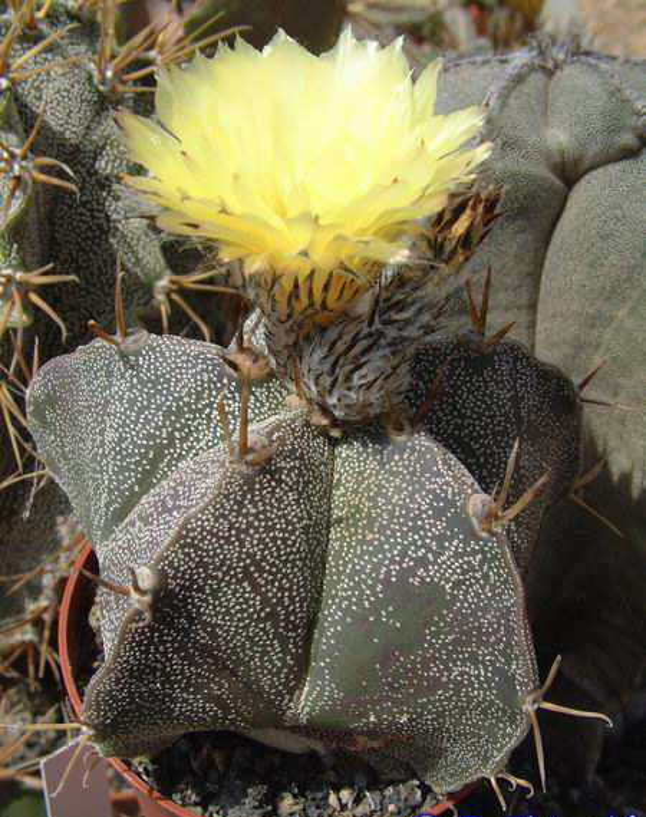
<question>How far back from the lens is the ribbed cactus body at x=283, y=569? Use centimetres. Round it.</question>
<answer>25 centimetres</answer>
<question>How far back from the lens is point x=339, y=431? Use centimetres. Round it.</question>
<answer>26 centimetres</answer>
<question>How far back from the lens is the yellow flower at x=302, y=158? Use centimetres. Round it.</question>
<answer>23 centimetres</answer>
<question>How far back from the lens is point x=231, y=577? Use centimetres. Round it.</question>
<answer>25 centimetres</answer>
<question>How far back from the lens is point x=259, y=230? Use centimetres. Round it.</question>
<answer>22 centimetres</answer>
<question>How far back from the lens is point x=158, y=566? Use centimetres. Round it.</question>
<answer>24 centimetres</answer>
